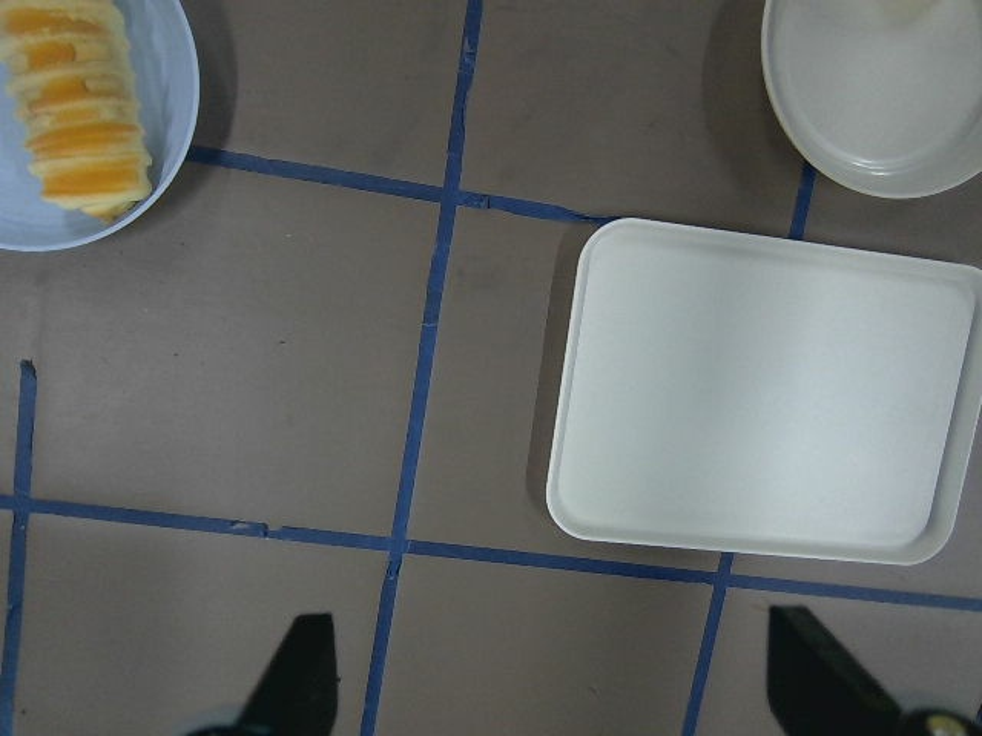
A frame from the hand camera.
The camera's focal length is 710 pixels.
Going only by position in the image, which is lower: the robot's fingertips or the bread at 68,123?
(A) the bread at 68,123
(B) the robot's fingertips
B
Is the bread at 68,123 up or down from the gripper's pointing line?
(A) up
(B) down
A
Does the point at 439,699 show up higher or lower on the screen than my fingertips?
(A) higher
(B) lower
B
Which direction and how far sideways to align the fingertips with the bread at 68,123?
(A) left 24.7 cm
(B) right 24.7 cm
A
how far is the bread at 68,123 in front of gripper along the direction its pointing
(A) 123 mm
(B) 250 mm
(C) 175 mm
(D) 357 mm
B
